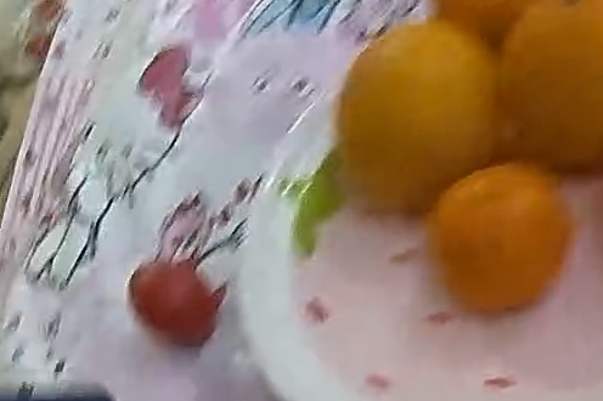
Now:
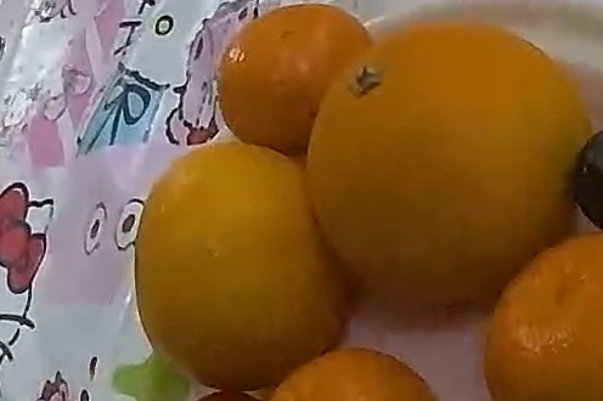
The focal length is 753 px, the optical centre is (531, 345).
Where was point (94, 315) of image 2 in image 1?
[249, 152]
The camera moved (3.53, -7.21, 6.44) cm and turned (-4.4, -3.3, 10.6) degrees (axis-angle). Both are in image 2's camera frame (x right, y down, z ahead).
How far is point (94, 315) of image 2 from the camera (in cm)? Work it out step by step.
In image 1: (249, 152)
Lens distortion: too large to triangulate
Depth by eye ~ 23.2 cm
